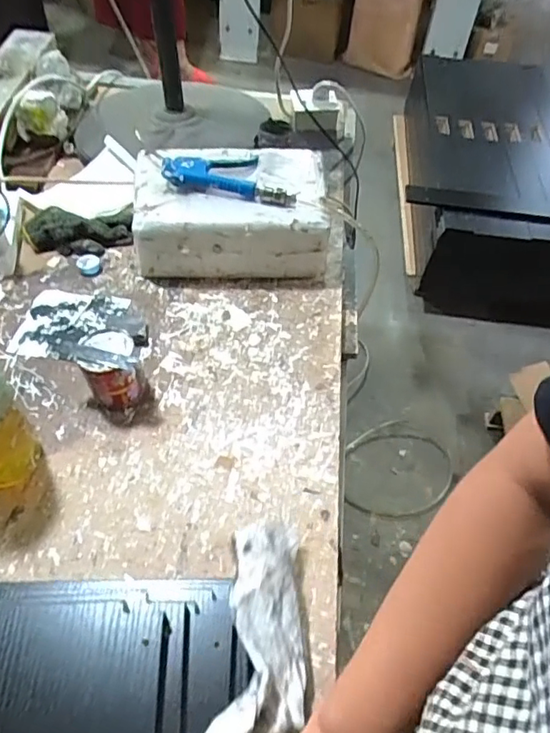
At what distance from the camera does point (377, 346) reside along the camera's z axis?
1970mm

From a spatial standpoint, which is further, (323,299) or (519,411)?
(519,411)

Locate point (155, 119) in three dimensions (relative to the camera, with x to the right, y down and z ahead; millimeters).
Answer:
(-235, -484, 1081)

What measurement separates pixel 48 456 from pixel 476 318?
70.44 inches

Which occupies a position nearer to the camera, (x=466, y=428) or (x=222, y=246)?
(x=222, y=246)

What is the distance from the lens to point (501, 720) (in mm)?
274

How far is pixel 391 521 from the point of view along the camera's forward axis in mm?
1486

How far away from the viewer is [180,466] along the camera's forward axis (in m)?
0.613

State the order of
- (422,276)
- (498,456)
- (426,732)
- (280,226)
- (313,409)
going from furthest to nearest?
(422,276) > (280,226) > (313,409) > (498,456) > (426,732)

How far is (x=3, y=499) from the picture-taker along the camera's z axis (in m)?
0.589

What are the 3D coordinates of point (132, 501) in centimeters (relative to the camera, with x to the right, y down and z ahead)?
(-15.2, 14.3, 58.6)

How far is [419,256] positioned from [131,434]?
1619 millimetres

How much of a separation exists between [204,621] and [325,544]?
0.147 meters

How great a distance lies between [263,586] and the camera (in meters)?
0.472

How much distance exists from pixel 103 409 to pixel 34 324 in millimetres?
192

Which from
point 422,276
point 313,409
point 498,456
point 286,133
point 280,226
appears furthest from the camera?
point 422,276

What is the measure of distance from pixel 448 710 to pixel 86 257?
0.752 metres

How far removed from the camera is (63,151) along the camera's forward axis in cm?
108.9

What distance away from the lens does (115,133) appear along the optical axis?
1000mm

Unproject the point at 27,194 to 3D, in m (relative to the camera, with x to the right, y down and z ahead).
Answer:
(-0.420, -0.291, 0.935)

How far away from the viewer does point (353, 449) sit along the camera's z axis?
5.454 ft

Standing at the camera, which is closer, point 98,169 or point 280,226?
point 280,226

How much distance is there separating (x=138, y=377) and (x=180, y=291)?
197mm
